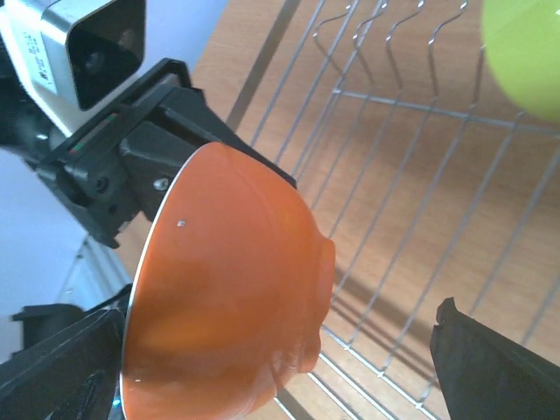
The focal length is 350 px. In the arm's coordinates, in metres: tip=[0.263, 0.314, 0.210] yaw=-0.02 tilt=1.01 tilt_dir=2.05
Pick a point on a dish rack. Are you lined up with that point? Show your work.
Dish rack: at (429, 178)
Going straight down, the gripper lands at: (317, 331)
Gap right in the image ≈ 0.006 m
Gap up in the image ≈ 0.123 m
Image right, in the arm's axes = (cos(yaw), sin(yaw)) = (cos(-0.02), sin(-0.02)) = (1.000, -0.020)
Image up, in the arm's axes = (-sin(yaw), cos(yaw)) = (0.020, 1.000)
Move = gap right * image right + gap up * image up = 0.006 * (1.000, -0.020) + 0.123 * (0.020, 1.000) = (0.008, 0.123) m
Target = tip + move = (0.263, 0.314) + (0.008, 0.123) = (0.271, 0.437) m
Length of the move = sqrt(0.008^2 + 0.123^2) = 0.123 m
Lined up (within 0.02 m)? 0.123 >= 0.02, so no
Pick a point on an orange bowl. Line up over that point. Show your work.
Orange bowl: at (230, 297)
Going straight down, the gripper lands at: (317, 331)
Gap right in the image ≈ -0.011 m
Gap up in the image ≈ 0.009 m
Image right, in the arm's axes = (cos(yaw), sin(yaw)) = (cos(-0.02), sin(-0.02)) = (1.000, -0.020)
Image up, in the arm's axes = (-sin(yaw), cos(yaw)) = (0.020, 1.000)
Move = gap right * image right + gap up * image up = -0.011 * (1.000, -0.020) + 0.009 * (0.020, 1.000) = (-0.011, 0.009) m
Target = tip + move = (0.263, 0.314) + (-0.011, 0.009) = (0.252, 0.323) m
Length of the move = sqrt((-0.011)^2 + 0.009^2) = 0.014 m
Lined up to begin with (within 0.02 m)? 0.014 < 0.02, so yes
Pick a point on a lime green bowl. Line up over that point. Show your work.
Lime green bowl: at (520, 28)
Going straight down, the gripper lands at: (317, 331)
Gap right in the image ≈ 0.081 m
Gap up in the image ≈ 0.143 m
Image right, in the arm's axes = (cos(yaw), sin(yaw)) = (cos(-0.02), sin(-0.02)) = (1.000, -0.020)
Image up, in the arm's axes = (-sin(yaw), cos(yaw)) = (0.020, 1.000)
Move = gap right * image right + gap up * image up = 0.081 * (1.000, -0.020) + 0.143 * (0.020, 1.000) = (0.084, 0.141) m
Target = tip + move = (0.263, 0.314) + (0.084, 0.141) = (0.347, 0.455) m
Length of the move = sqrt(0.084^2 + 0.141^2) = 0.164 m
Lined up to begin with (within 0.02 m)? 0.164 >= 0.02, so no
